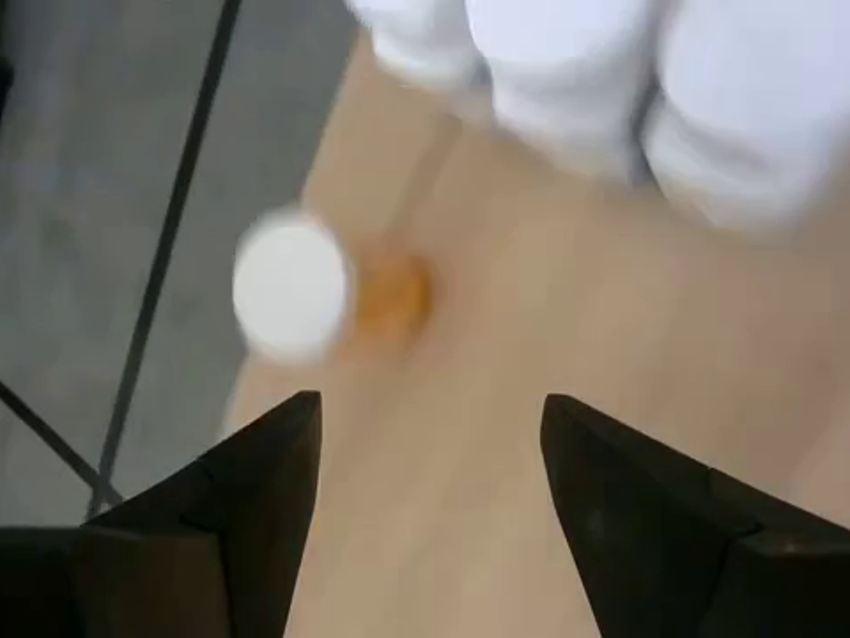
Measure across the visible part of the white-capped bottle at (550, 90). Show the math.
Physical span ≈ 3.3 cm
Edge pixels: (493, 90), (647, 90)
Span in the image = 647 - 493 = 154 px
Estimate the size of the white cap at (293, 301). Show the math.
Physical span ≈ 4.7 cm
Edge pixels: (293, 210), (293, 362)
Span in the image = 362 - 210 = 152 px
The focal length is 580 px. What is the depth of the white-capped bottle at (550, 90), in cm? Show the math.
Distance from the camera = focal length * physical span / span in the image = 580 * 3.3 / 154 = 12.4 cm
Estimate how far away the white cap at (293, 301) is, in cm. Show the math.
Distance from the camera = focal length * physical span / span in the image = 580 * 4.7 / 152 = 17.9 cm
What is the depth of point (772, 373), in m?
0.167
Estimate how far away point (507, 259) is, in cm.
20.5
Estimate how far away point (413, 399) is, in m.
0.225
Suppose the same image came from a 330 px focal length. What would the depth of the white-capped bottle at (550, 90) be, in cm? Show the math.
Distance from the camera = focal length * physical span / span in the image = 330 * 3.3 / 154 = 7.1 cm
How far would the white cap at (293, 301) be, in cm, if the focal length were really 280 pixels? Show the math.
Distance from the camera = focal length * physical span / span in the image = 280 * 4.7 / 152 = 8.7 cm
